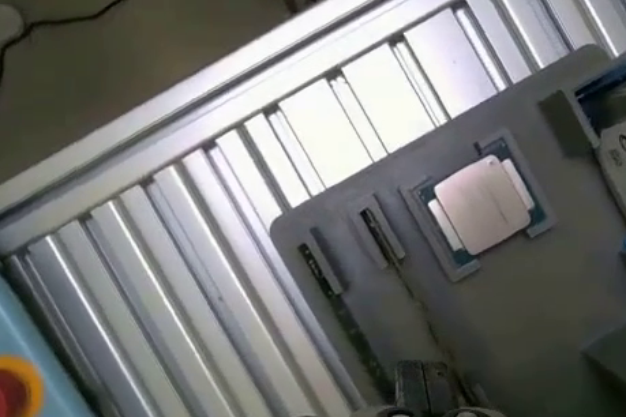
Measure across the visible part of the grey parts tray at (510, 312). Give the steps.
Real size ≈ 16.9 cm
Opposite edges: (352, 374), (623, 222)
Size in pixels = √((623 - 352)² + (374 - 222)²) = 311 px
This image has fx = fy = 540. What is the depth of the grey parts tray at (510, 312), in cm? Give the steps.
Depth = focal length · real size / size in pixels = 540 · 16.9 / 311 = 29.3 cm
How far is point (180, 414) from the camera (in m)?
0.30
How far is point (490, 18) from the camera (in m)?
0.30
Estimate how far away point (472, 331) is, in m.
0.29
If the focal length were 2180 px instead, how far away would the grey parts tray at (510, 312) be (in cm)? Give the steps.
Depth = focal length · real size / size in pixels = 2180 · 16.9 / 311 = 118.5 cm
